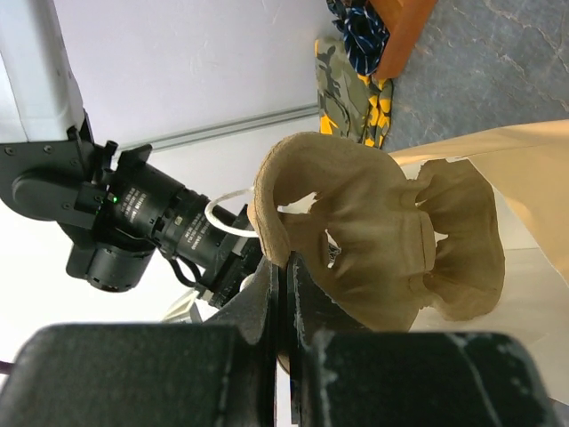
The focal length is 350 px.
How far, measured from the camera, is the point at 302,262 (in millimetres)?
130

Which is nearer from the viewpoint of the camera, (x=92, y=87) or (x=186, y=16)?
(x=186, y=16)

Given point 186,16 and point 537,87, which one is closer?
point 537,87

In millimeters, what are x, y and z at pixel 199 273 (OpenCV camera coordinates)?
(-83, 54, 322)

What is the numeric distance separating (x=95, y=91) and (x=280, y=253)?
78.0 cm

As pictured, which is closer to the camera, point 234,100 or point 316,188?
point 316,188

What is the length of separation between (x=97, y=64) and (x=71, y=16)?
100 mm

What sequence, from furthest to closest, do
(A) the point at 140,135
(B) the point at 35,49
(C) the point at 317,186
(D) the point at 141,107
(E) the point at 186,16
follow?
1. (A) the point at 140,135
2. (D) the point at 141,107
3. (E) the point at 186,16
4. (B) the point at 35,49
5. (C) the point at 317,186

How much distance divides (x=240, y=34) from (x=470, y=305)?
2.359 feet

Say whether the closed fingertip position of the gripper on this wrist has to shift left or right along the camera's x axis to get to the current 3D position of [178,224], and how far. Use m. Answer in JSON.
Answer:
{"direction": "left", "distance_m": 0.093}

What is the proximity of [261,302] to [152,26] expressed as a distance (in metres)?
0.724

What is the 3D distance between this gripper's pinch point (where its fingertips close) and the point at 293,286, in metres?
0.045

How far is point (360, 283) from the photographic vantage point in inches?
6.93

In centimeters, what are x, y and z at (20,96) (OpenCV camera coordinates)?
(-17.5, -7.7, 22.4)

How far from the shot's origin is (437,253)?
201 millimetres

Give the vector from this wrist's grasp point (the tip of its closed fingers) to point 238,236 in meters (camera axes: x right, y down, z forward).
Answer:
(-0.041, -0.001, 0.144)

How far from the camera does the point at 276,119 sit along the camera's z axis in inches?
38.77

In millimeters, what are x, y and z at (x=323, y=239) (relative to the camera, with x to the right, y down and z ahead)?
(17, 12, 174)

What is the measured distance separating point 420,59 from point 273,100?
18.69 inches

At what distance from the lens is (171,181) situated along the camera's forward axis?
310mm

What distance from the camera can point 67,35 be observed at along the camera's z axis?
2.010ft

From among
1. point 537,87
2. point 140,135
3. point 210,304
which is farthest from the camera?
point 140,135

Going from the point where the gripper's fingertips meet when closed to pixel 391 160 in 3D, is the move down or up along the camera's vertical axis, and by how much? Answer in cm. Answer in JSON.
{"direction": "up", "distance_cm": 4.6}

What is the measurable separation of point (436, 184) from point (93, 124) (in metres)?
0.840

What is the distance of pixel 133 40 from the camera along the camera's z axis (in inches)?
26.23

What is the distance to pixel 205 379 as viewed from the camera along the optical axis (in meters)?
0.031

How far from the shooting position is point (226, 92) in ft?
2.817
